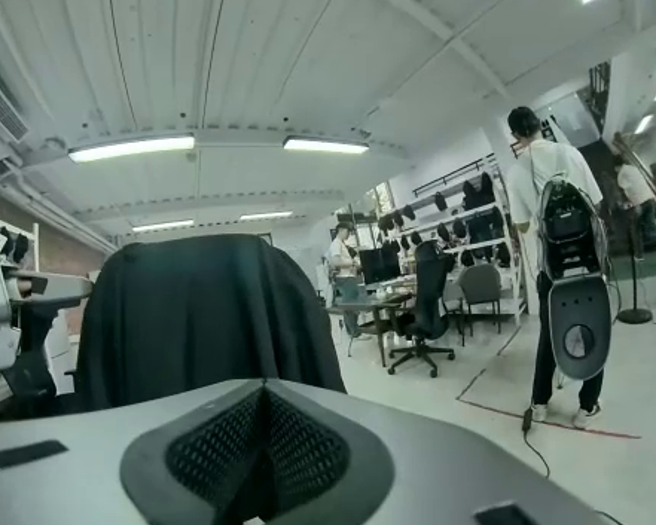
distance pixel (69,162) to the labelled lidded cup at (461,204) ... Not found.
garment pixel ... (198,324)
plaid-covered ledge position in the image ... Not in frame.
